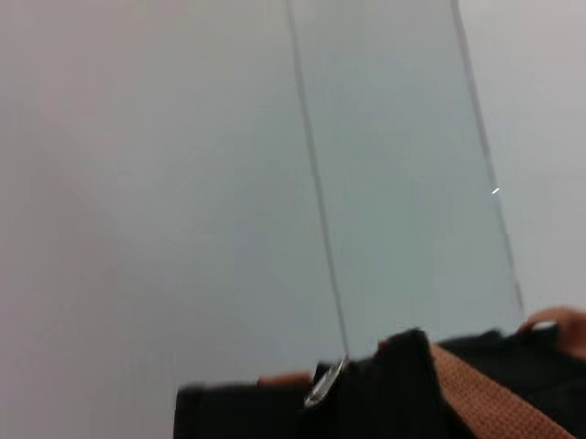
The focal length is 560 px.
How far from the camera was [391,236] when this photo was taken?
2.254 feet

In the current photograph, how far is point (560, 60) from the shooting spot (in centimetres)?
77.2

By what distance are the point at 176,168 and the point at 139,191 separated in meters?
0.04

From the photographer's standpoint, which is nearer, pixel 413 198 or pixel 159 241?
pixel 159 241

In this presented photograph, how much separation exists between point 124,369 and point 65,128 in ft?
0.64

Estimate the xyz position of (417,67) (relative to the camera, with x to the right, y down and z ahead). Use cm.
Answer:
(17.7, -21.0, 75.9)

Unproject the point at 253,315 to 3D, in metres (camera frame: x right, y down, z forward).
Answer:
(-0.032, 0.089, 0.527)

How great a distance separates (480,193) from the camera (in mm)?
809

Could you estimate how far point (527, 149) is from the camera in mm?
795

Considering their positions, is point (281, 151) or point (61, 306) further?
point (281, 151)

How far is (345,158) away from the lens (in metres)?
0.65

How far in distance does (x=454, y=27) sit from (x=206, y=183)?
20.17 inches

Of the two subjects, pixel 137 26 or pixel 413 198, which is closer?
pixel 137 26

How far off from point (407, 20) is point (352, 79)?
0.15 metres

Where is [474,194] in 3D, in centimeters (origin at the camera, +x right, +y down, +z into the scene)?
(26.8, -4.0, 80.2)

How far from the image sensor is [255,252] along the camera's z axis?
0.54 metres

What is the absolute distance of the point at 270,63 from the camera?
23.31 inches

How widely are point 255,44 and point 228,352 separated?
314mm

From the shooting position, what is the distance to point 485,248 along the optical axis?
0.80 m

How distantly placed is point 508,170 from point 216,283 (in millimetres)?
504

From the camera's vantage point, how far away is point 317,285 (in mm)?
590
